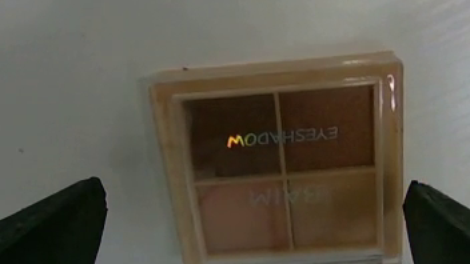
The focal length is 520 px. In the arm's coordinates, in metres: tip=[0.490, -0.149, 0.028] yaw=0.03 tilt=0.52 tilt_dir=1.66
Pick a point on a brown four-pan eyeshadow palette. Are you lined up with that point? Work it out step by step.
Brown four-pan eyeshadow palette: at (285, 165)
Going straight down, the gripper lands at: (254, 184)
Gap right in the image ≈ 0.009 m
Gap up in the image ≈ 0.006 m
Image right, in the arm's axes = (cos(yaw), sin(yaw)) = (cos(0.03), sin(0.03)) = (1.000, 0.030)
Image up, in the arm's axes = (-sin(yaw), cos(yaw)) = (-0.030, 1.000)
Move = gap right × image right + gap up × image up = 0.009 × (1.000, 0.030) + 0.006 × (-0.030, 1.000) = (0.009, 0.006) m
Goal = tip + move = (0.490, -0.149) + (0.009, 0.006) = (0.499, -0.143) m
Length of the move = √(0.009² + 0.006²) = 0.011 m
Lined up (within 0.02 m)? 0.011 < 0.02, so yes
